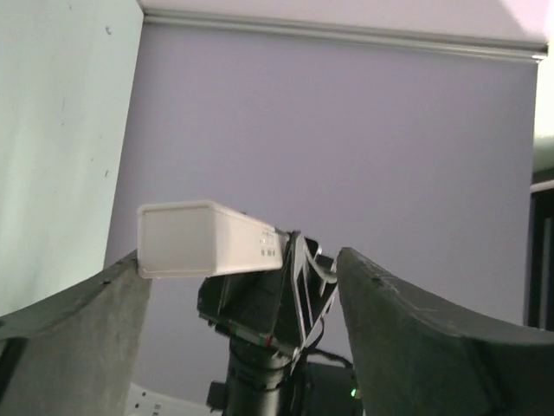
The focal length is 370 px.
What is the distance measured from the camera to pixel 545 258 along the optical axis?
2536 millimetres

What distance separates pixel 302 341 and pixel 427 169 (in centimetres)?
75.1

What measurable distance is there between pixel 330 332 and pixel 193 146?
20.91 inches

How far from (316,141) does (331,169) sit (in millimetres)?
76

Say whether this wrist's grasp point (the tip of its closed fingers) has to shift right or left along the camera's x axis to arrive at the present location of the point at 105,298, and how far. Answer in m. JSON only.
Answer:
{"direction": "left", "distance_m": 0.032}

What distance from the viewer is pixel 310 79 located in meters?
0.914

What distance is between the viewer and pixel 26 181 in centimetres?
49.5

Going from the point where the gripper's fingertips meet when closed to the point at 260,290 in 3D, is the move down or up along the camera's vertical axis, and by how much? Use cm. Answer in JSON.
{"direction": "down", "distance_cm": 4.6}

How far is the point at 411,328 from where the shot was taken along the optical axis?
0.272 feet

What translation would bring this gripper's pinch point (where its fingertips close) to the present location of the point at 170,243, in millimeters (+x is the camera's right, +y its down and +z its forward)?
(-21, -8, -31)

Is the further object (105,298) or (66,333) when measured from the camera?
(105,298)

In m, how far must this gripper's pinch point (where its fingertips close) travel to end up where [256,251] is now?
0.022

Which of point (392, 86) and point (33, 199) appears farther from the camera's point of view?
point (392, 86)

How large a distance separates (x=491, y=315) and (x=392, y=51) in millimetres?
659

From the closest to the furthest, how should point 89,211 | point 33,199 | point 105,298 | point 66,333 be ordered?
point 66,333, point 105,298, point 33,199, point 89,211

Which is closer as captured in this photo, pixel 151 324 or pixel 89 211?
pixel 89 211

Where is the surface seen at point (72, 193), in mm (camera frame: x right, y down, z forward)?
(-356, -25, 619)

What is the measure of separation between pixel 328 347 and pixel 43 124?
0.701 metres

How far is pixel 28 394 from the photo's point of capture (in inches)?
2.44

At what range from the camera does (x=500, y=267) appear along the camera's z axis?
2.902 feet

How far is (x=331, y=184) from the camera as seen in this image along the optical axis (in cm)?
88.8

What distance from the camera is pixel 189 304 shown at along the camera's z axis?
83.9 cm

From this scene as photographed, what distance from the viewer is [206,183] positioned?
0.871 m

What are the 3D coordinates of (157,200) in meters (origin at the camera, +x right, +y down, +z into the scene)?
(-0.284, -0.017, 0.860)

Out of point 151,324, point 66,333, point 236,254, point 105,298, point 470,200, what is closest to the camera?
point 66,333

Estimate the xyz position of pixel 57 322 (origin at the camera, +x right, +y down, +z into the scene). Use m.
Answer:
(-0.045, 0.024, 0.073)

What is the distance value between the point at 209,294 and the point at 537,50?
1.041m
